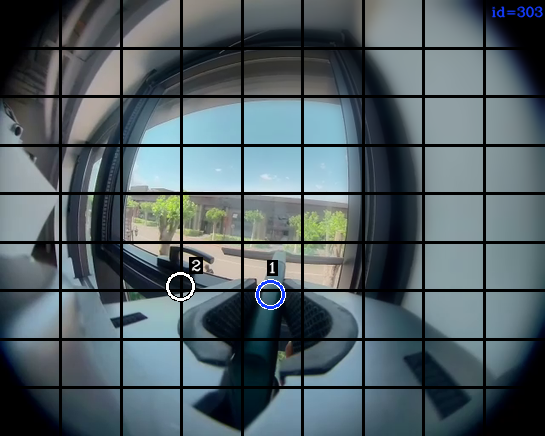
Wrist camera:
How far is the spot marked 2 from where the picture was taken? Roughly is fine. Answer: 0.24 m.
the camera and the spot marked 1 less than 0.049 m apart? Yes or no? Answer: No.
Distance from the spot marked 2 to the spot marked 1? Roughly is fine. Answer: 0.28 m.
